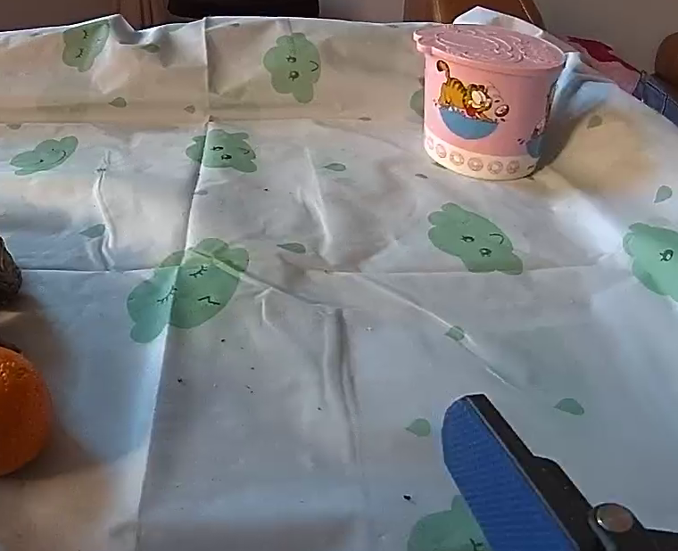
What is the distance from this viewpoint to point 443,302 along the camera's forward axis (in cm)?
24.3

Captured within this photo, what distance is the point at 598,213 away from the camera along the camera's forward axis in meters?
0.30

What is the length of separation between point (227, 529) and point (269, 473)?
0.078 feet

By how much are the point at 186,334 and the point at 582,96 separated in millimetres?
326

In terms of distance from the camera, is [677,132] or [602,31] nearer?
[677,132]

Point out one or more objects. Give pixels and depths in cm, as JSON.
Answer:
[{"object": "pink lidded tub", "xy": [486, 102], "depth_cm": 31.5}]

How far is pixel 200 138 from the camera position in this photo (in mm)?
358

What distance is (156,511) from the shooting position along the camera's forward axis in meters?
0.14

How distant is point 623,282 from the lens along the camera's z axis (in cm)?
25.9

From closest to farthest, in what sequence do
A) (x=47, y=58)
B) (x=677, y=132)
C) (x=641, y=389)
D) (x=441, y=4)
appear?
(x=641, y=389), (x=677, y=132), (x=47, y=58), (x=441, y=4)

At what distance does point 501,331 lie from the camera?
232mm

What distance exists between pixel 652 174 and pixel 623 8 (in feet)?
7.65

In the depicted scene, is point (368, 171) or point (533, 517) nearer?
point (533, 517)

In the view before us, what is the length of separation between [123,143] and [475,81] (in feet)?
0.78

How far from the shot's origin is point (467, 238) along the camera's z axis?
11.35 inches

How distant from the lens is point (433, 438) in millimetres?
183

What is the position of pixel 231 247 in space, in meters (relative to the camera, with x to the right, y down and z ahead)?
(-0.050, -0.013, 0.252)

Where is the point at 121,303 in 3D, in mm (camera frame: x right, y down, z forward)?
(-91, 13, 219)
